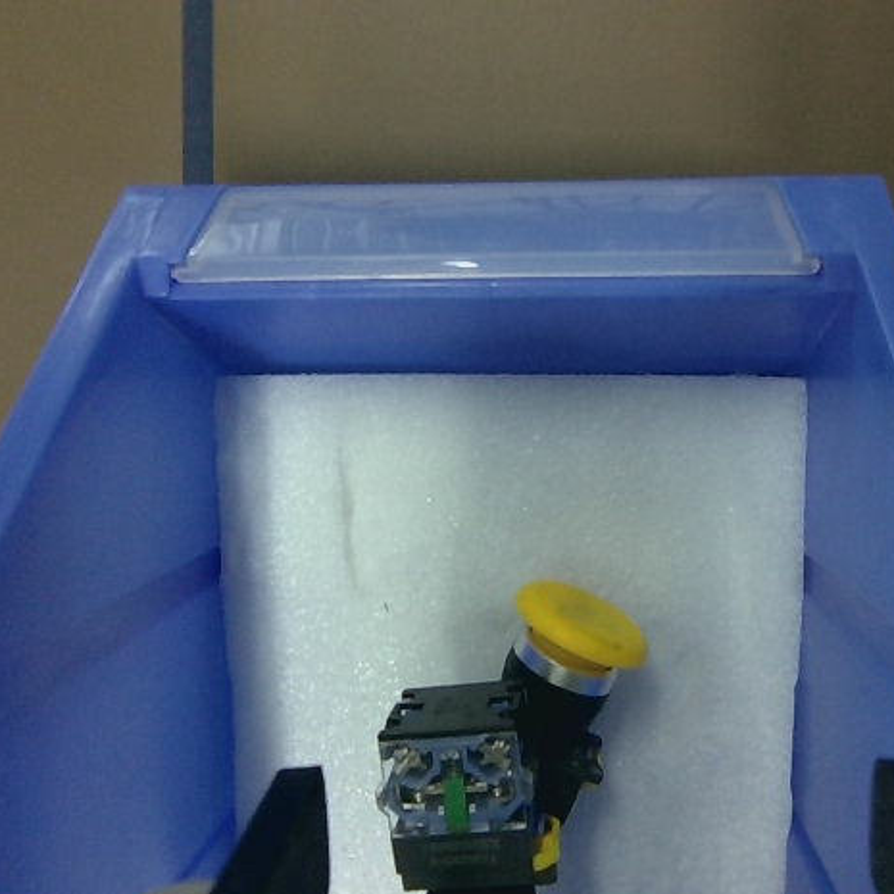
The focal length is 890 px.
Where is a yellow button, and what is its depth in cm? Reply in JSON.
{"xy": [575, 623], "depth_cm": 22.8}
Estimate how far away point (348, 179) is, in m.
0.279
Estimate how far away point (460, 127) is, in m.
0.275
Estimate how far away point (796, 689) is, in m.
0.261
